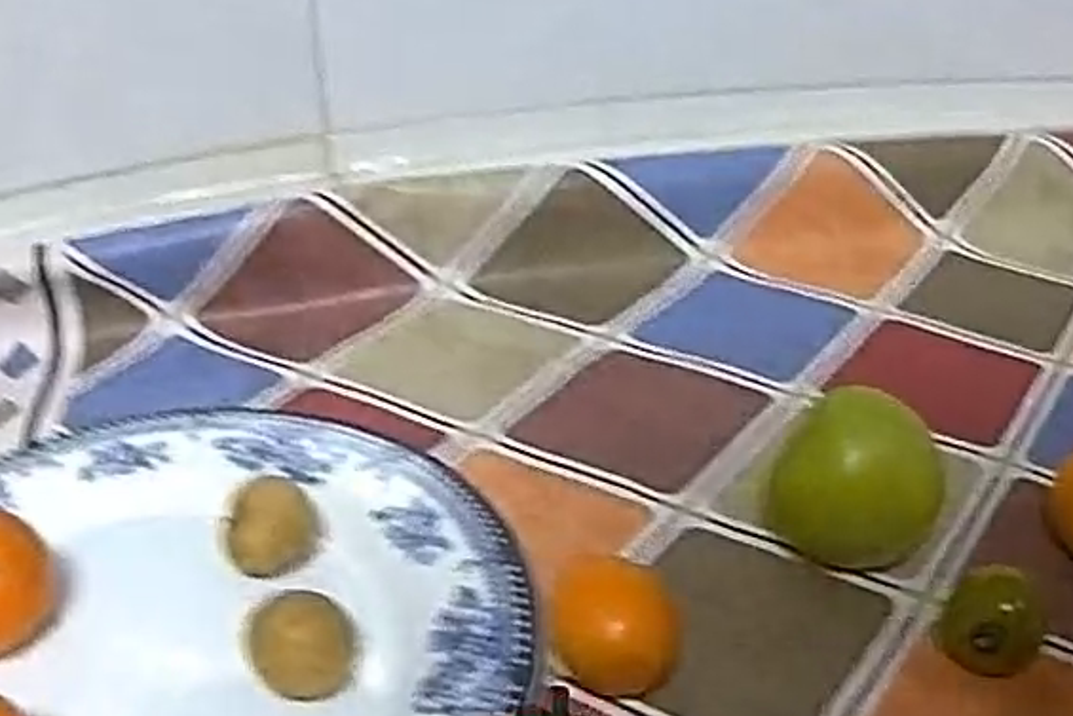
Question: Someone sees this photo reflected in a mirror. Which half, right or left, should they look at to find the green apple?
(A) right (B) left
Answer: B

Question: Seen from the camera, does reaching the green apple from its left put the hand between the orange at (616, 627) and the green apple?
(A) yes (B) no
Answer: A

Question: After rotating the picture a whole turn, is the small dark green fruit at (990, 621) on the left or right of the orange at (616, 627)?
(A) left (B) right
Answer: B

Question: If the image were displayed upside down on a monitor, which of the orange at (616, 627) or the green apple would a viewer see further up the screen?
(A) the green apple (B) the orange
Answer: B

